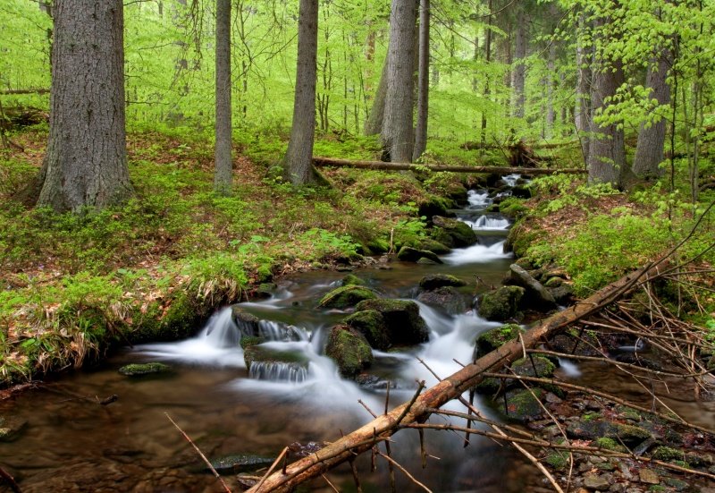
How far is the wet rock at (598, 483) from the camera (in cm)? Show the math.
Opposite edges: (583, 478), (610, 486)
True size ≈ 20.9 cm
Size in pixels = √((610 - 583)² + (486 - 478)²) = 28 px
Focal length ≈ 450 px
Depth = focal length × true size / size in pixels = 450 × 20.9 / 28 = 335.9 cm
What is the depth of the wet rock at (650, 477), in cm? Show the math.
Opposite edges: (638, 476), (658, 476)
True size ≈ 15.1 cm
Size in pixels = 658 - 638 = 20 px
Depth = focal length × true size / size in pixels = 450 × 15.1 / 20 = 339.8 cm
